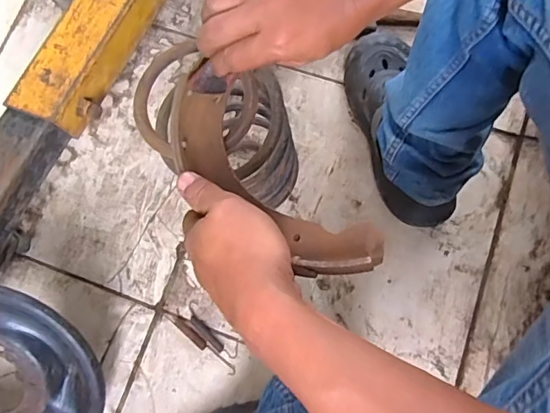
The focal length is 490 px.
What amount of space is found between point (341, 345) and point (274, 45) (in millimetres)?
198

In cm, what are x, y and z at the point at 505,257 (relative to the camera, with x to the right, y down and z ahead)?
(31.5, 6.8, 69.0)

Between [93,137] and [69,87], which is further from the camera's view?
[93,137]

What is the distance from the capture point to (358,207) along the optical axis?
0.710 meters

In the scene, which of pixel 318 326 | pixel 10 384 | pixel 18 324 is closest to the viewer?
pixel 318 326

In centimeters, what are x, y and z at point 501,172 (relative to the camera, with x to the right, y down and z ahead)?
(32.4, -5.0, 71.1)

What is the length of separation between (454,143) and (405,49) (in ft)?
0.709

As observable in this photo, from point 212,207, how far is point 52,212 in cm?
48.9

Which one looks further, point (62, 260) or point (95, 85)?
point (62, 260)

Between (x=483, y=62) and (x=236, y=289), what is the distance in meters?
0.313

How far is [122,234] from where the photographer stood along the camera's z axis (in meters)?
0.714

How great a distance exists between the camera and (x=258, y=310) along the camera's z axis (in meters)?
0.285

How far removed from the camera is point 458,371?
66.7 centimetres

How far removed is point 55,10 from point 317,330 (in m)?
0.736

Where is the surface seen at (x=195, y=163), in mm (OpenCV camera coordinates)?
(-63, -34, 386)

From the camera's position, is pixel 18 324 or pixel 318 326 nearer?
pixel 318 326

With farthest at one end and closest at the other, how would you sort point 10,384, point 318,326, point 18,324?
point 10,384 > point 18,324 > point 318,326

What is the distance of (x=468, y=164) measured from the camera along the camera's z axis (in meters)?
0.589

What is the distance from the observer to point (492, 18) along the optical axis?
15.93 inches

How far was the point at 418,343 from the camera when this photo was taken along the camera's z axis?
67.8cm

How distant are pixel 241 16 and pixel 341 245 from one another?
6.79 inches

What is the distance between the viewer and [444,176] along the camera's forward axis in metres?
0.593

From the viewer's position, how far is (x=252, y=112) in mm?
417
